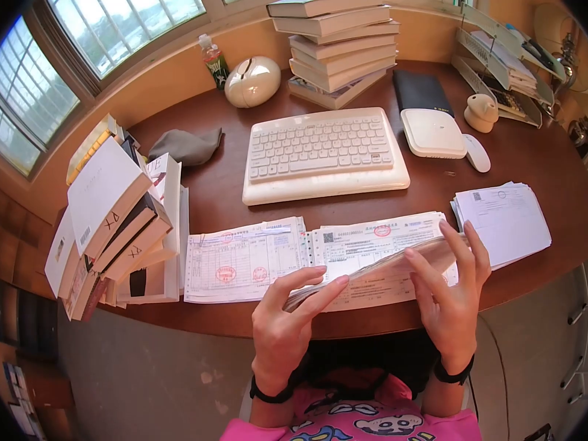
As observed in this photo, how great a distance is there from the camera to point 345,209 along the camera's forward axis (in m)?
0.40

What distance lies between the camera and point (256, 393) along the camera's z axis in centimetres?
24.4

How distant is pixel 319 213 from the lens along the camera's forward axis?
0.41 m

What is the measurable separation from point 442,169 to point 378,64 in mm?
336

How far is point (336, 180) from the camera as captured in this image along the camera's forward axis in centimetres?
39.6

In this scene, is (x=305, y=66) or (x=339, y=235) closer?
(x=339, y=235)

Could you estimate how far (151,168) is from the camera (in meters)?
0.40

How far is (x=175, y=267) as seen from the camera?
0.38 m

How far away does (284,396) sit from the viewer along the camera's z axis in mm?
246

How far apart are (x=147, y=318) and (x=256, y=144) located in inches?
18.56

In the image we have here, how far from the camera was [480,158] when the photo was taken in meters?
0.36

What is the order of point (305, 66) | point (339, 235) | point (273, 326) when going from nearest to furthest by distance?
point (273, 326), point (339, 235), point (305, 66)

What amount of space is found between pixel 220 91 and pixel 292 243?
618mm

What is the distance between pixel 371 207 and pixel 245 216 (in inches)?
9.53

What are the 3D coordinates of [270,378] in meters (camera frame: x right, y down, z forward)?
(-0.030, 0.190, 0.224)

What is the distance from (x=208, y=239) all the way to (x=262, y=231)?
11.5 cm

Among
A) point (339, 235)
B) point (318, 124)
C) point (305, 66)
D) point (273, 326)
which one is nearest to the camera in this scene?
point (273, 326)

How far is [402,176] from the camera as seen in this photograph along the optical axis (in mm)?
380

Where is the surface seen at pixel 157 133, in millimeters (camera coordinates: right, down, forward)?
(-508, -324, 684)

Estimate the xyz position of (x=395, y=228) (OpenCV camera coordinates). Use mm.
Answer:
(173, 14, 358)

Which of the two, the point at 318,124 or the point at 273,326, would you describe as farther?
the point at 318,124

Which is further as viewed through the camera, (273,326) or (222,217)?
(222,217)

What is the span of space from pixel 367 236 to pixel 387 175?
0.12 m
